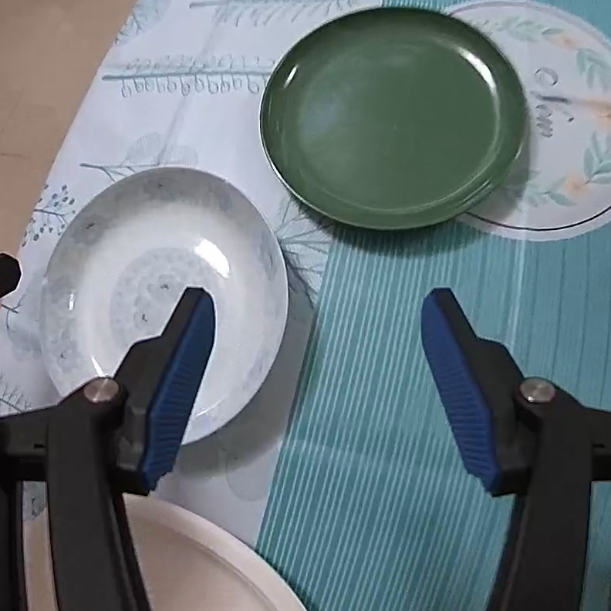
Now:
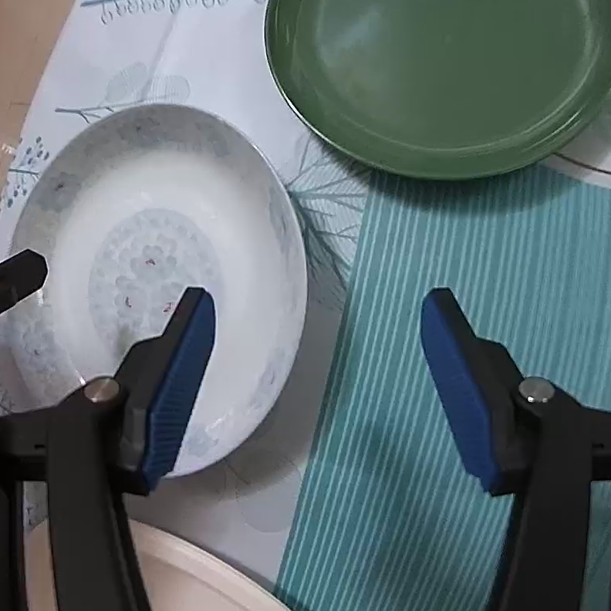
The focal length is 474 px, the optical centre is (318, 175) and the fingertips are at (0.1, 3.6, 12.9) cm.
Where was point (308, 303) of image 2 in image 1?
[288, 318]
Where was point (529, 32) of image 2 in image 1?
[455, 124]
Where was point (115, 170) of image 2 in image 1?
[138, 215]
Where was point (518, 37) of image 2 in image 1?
[446, 128]
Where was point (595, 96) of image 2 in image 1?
[499, 170]
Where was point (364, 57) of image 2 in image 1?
[334, 139]
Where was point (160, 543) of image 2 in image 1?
[160, 508]
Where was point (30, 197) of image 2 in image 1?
[64, 233]
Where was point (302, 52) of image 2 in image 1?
[288, 135]
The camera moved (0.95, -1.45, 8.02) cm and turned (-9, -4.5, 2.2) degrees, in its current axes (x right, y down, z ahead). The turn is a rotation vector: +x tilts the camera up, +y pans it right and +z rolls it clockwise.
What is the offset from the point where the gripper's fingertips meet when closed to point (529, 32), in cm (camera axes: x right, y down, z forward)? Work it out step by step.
In image 1: (455, 124)
Lens distortion: too large to triangulate
Depth ≈ 20.2 cm
Right of the camera ≈ 10.0 cm
Down from the camera ≈ -6.8 cm
Offset = (right, down, depth) − fingertips = (10.0, -6.8, 20.2) − (0.1, 3.6, 12.9) = (9.9, -10.4, 7.3) cm
Between the fingers? no
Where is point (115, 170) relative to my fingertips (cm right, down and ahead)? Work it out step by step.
In image 1: (138, 215)
Lens distortion: significant, but it mostly cancels in the depth
Corrected for the turn = (138, 215) rotated by (9, 4.5, -2.2) degrees = (180, 146)
Disparity in x = 180 − 115 = 65 px
Pixels from centre = 180 − 318 = -138 px
Depth = (focal length × move right − pixels from centre × move ahead) / disparity = (474 × 0.95 − (-138) × 8.02) / 65 = (450.3 − (-1106.76)) / 65 = 1557.06 / 65 = 24.0 cm
Right of the camera ≈ -11.0 cm
Down from the camera ≈ -0.3 cm
Offset = (right, down, depth) − fingertips = (-11.0, -0.3, 24.0) − (0.1, 3.6, 12.9) = (-11.1, -3.9, 11.1) cm
Between the fingers? no
